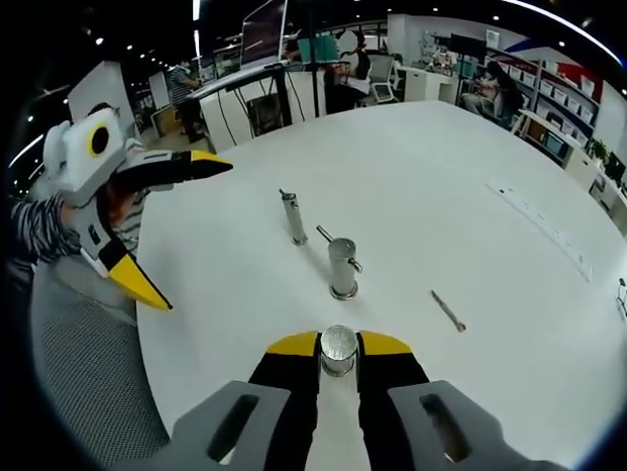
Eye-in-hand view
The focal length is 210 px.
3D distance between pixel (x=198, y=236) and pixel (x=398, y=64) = 165.1 inches
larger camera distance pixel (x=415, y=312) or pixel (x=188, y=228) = pixel (x=188, y=228)
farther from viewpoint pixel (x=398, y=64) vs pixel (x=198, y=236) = pixel (x=398, y=64)
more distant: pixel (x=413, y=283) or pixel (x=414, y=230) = pixel (x=414, y=230)
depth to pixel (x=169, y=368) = 5.9 inches
